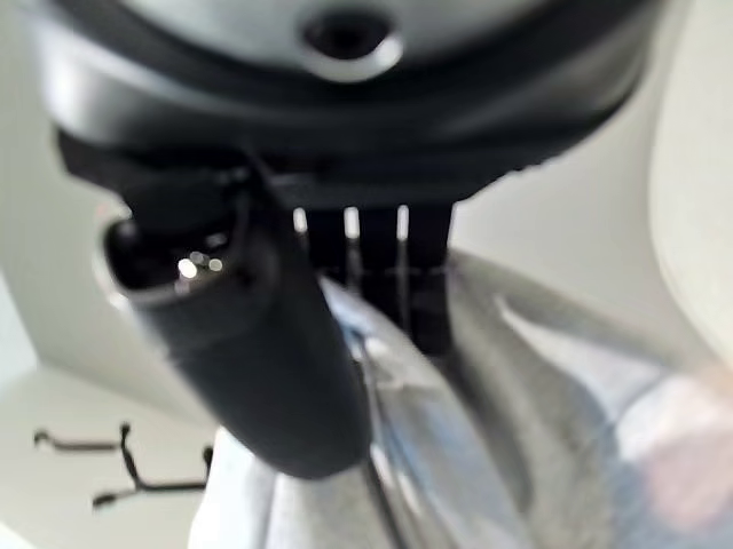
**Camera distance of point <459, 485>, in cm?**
9.5 centimeters

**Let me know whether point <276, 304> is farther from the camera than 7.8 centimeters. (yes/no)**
No

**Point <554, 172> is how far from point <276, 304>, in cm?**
59.3 centimeters

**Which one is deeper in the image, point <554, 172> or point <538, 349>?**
Point <554, 172>

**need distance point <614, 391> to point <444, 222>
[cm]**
6.2 centimeters

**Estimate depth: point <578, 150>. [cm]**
50.9 centimeters

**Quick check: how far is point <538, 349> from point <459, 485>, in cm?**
4.3 centimeters

